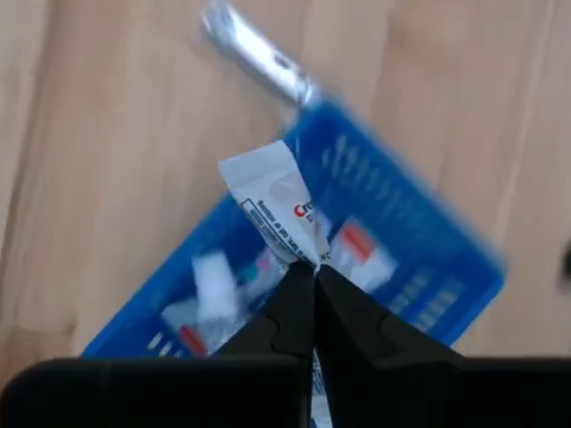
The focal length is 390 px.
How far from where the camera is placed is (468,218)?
227mm

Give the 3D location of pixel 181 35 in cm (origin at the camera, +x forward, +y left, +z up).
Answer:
(21.1, 5.7, 9.8)

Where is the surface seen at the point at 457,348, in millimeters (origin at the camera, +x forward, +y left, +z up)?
(228, -102, -80)

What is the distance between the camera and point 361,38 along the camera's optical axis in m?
0.220

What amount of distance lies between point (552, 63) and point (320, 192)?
0.164 metres

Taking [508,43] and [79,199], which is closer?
[79,199]

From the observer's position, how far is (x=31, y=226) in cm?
20.5

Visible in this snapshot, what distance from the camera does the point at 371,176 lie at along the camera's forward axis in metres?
0.180

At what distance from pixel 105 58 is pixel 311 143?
125mm

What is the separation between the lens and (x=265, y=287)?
191mm

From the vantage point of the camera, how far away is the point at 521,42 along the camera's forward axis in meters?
0.229

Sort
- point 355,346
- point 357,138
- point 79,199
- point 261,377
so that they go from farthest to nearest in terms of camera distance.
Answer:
1. point 79,199
2. point 357,138
3. point 355,346
4. point 261,377

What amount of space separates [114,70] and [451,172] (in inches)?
7.81

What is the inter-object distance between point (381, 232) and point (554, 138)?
130 millimetres

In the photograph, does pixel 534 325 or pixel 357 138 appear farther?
pixel 534 325

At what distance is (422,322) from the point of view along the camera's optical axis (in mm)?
182

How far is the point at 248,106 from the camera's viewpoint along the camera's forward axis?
0.704 feet

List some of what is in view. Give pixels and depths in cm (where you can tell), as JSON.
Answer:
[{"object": "blue tray", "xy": [418, 226], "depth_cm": 17.9}, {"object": "small white tube", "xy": [277, 206]}]
